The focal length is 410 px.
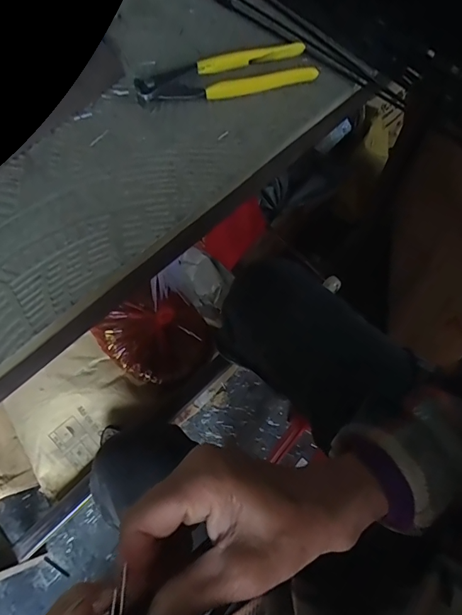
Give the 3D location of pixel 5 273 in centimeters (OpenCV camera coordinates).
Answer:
(-16.9, -2.5, 30.5)

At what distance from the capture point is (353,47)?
0.440 metres

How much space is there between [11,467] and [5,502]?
0.082m

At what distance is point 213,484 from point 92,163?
0.936 ft

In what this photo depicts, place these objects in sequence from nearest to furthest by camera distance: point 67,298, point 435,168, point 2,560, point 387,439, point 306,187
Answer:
point 387,439
point 67,298
point 435,168
point 2,560
point 306,187

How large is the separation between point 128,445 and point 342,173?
86.6 centimetres

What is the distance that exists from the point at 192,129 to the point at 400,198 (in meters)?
0.567

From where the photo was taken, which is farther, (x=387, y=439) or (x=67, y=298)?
(x=67, y=298)

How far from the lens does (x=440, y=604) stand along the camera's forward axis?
21.8cm

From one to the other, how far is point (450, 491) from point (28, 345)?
0.281 metres

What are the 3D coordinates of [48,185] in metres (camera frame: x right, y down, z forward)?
(-0.153, -0.103, 0.341)

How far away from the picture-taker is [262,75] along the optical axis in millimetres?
389

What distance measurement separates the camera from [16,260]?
0.311 meters

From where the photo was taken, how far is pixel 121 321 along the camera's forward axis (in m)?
0.973

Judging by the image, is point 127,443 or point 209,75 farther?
point 127,443

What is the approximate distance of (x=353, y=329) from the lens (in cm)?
45.8

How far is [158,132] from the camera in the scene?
36.2cm

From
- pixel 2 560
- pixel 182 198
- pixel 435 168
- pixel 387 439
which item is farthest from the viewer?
pixel 2 560

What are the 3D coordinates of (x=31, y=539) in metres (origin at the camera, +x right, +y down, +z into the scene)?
(-0.400, 0.467, 0.814)

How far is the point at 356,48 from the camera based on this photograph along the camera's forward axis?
43.5 centimetres

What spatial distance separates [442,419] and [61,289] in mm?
270

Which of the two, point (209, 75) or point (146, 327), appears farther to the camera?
point (146, 327)

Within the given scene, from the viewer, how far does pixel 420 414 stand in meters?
0.247
